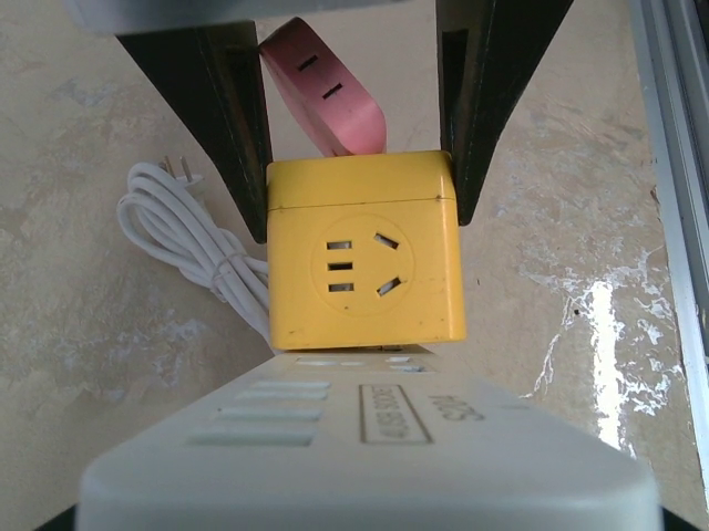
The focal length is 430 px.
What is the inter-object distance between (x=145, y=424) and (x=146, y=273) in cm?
9.6

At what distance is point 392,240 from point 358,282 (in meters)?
0.016

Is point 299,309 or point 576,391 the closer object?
point 299,309

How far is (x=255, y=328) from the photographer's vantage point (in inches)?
9.79

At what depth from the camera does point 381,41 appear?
0.366 meters

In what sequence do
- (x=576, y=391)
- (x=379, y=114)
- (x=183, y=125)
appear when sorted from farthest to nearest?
(x=183, y=125), (x=576, y=391), (x=379, y=114)

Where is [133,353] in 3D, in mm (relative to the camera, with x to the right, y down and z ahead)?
(-132, 51, 254)

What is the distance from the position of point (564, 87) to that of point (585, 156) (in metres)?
0.067

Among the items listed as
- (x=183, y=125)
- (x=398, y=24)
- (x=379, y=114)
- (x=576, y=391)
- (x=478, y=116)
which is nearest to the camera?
(x=478, y=116)

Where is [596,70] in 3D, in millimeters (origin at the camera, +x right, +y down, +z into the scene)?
(183, -150, 325)

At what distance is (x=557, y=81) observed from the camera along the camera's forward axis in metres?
0.324

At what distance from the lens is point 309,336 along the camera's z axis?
12.7 cm

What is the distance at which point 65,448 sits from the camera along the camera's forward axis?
232 mm

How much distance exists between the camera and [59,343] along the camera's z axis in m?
0.262

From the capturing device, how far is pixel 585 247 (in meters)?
0.256

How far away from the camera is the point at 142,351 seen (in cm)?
25.4

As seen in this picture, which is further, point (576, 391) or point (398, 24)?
point (398, 24)

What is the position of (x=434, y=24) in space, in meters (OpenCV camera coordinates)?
(0.068, -0.209, 0.370)

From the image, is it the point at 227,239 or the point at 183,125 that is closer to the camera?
the point at 227,239

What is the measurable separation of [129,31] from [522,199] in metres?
0.241

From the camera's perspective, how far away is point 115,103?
0.365 meters

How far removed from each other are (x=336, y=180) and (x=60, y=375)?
0.741 feet

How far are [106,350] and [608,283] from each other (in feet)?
0.970
